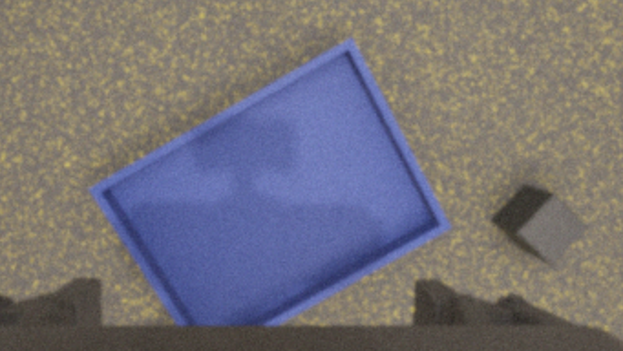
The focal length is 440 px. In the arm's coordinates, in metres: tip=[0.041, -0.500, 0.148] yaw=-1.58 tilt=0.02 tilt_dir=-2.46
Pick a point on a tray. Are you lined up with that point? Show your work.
Tray: at (274, 200)
Spot straight below the gripper: (257, 201)
Gap right in the picture ≈ 0.013 m
Gap up in the picture ≈ 0.001 m
Picture right, in the arm's axes = (cos(yaw), sin(yaw)) = (cos(-1.58), sin(-1.58)) = (-0.009, -1.000)
Picture up, in the arm's axes = (-sin(yaw), cos(yaw)) = (1.000, -0.009)
Move = gap right * picture right + gap up * picture up = 0.013 * (-0.009, -1.000) + 0.001 * (1.000, -0.009) = (0.001, -0.013) m
Target = tip + move = (0.041, -0.500) + (0.001, -0.013) = (0.042, -0.513) m
Length of the move = sqrt(0.001^2 + (-0.013)^2) = 0.013 m
Lined up (within 0.02 m)? 0.013 < 0.02, so yes
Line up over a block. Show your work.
Block: at (539, 223)
Spot straight below the gripper: (257, 201)
Gap right in the picture ≈ 0.189 m
Gap up in the picture ≈ -0.007 m
Picture right, in the arm's axes = (cos(yaw), sin(yaw)) = (cos(-1.58), sin(-1.58)) = (-0.009, -1.000)
Picture up, in the arm's axes = (-sin(yaw), cos(yaw)) = (1.000, -0.009)
Move = gap right * picture right + gap up * picture up = 0.189 * (-0.009, -1.000) + (-0.007) * (1.000, -0.009) = (-0.009, -0.189) m
Target = tip + move = (0.041, -0.500) + (-0.009, -0.189) = (0.032, -0.689) m
Length of the move = sqrt((-0.009)^2 + (-0.189)^2) = 0.189 m
Already lined up (within 0.02 m)? 0.189 >= 0.02, so no
